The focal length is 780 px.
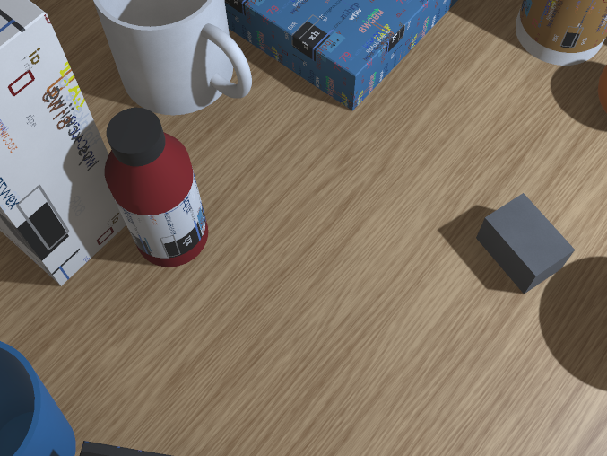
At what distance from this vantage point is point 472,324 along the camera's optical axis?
1.666 feet

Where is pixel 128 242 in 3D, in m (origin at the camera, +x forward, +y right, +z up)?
(0.536, -0.120, -0.010)

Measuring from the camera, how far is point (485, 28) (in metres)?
0.615

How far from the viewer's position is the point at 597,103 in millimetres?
583

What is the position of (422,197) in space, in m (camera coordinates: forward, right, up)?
(0.549, 0.084, 0.021)

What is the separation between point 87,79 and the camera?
23.50 inches

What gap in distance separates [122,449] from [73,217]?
0.153 metres

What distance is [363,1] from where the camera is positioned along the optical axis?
573 millimetres

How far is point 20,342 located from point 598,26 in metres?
0.455

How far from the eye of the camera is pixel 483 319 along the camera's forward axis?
509 millimetres

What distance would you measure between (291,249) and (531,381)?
177 mm

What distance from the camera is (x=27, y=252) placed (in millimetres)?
515

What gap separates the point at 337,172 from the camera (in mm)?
559
